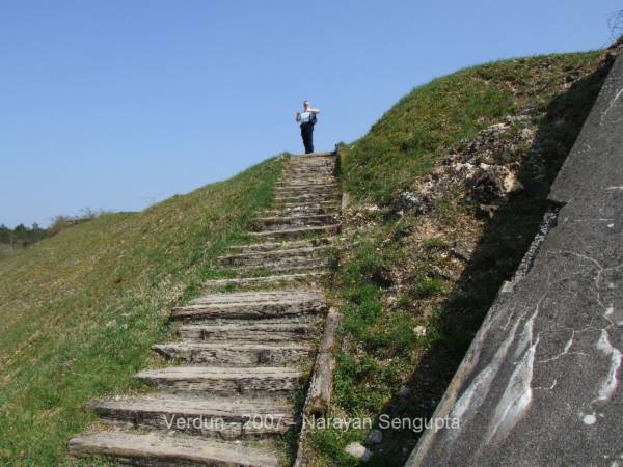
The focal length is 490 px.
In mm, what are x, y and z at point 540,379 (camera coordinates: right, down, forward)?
(1308, 834, 2773)

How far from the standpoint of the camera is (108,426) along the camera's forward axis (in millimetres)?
5324

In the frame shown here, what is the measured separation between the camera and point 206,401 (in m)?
5.35

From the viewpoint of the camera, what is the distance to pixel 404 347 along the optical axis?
201 inches

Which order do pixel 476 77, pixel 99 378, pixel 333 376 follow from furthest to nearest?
pixel 476 77
pixel 99 378
pixel 333 376

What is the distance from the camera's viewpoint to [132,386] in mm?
5832

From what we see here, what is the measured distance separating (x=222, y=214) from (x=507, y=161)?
692 cm

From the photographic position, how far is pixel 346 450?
419 cm

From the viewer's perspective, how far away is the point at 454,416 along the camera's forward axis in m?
2.92

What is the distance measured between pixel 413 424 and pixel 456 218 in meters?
3.53

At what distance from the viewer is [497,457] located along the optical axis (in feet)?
8.25

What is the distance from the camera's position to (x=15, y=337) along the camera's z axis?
10.3 m

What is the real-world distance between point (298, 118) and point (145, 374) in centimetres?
1359

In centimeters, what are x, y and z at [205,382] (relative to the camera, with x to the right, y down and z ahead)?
(-122, 171, 558)

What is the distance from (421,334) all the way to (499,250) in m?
1.60

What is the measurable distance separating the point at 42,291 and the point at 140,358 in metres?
9.71

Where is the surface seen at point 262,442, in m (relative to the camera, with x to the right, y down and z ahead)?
(-0.48, 2.03, 4.71)

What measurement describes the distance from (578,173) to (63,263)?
1748 centimetres

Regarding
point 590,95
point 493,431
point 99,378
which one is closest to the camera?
point 493,431

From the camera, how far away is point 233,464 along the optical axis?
14.3 feet

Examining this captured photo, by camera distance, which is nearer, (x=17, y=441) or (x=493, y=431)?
(x=493, y=431)

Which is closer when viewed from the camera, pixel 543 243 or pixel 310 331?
pixel 543 243

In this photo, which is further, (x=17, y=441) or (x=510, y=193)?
(x=510, y=193)
